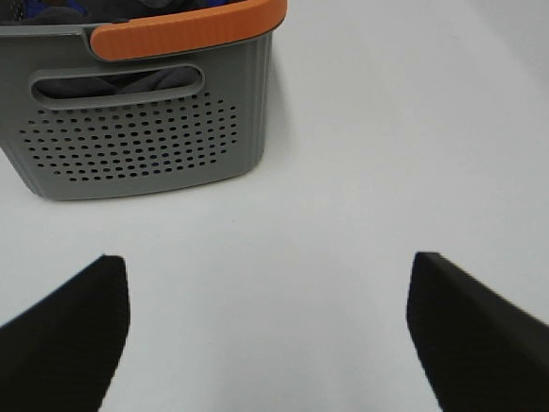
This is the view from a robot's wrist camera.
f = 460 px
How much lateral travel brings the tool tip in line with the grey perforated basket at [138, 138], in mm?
left: 102 millimeters

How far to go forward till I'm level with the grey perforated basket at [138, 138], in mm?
265 millimeters

